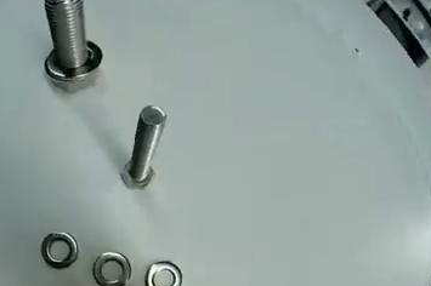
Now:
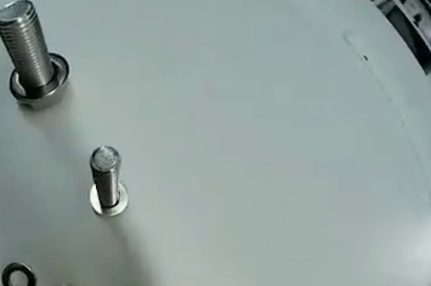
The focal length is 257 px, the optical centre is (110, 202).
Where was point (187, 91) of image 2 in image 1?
[203, 77]
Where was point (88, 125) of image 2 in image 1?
[118, 105]
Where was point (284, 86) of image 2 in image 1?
[285, 73]
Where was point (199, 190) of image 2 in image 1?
[223, 160]
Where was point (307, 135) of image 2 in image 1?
[309, 115]
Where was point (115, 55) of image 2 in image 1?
[136, 46]
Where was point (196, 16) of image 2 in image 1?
[202, 14]
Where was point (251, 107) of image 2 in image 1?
[259, 90]
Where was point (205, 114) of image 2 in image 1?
[221, 96]
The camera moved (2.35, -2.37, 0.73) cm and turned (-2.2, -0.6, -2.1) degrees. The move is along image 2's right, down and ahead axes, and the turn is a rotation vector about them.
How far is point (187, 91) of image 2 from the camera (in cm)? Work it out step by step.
In image 1: (203, 77)
Lens distortion: too large to triangulate
Depth by eye ≈ 15.9 cm
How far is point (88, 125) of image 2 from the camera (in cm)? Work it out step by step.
In image 1: (118, 105)
Lens distortion: too large to triangulate
Depth by eye ≈ 15.4 cm
